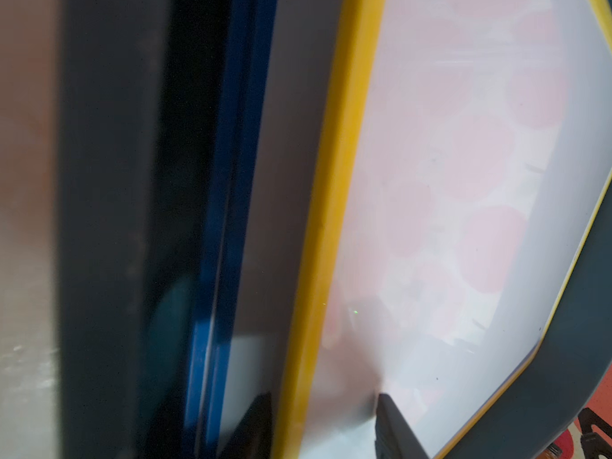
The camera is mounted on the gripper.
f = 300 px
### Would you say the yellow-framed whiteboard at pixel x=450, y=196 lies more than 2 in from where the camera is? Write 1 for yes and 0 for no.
1

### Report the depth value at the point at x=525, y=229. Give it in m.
Somewhere near 0.12 m.

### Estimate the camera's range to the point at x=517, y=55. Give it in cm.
Its depth is about 8 cm.

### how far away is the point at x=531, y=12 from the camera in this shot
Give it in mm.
I'd estimate 76 mm.

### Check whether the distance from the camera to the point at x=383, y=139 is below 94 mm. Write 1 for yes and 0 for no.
1

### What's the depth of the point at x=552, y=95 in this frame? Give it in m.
That's 0.10 m.

